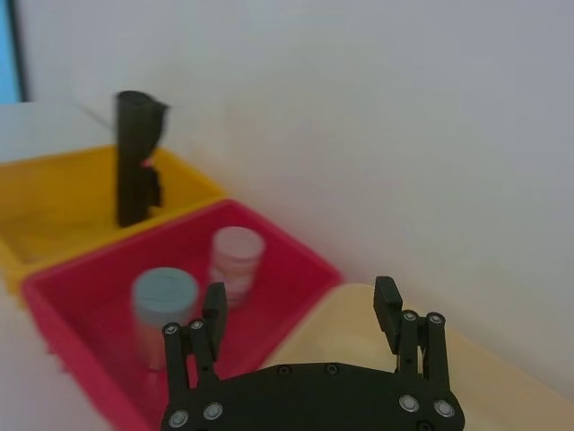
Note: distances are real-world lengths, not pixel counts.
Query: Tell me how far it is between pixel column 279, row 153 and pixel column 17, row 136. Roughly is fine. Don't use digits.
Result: four hundred sixteen millimetres
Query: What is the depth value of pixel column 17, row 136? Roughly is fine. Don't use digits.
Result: five hundred thirty-five millimetres
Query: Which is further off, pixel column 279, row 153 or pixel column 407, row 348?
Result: pixel column 279, row 153
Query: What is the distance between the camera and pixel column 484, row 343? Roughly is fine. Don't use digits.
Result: three hundred fifty-five millimetres
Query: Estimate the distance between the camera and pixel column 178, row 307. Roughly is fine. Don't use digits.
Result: two hundred sixty-eight millimetres
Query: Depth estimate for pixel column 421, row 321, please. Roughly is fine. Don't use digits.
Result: one hundred fifty-three millimetres
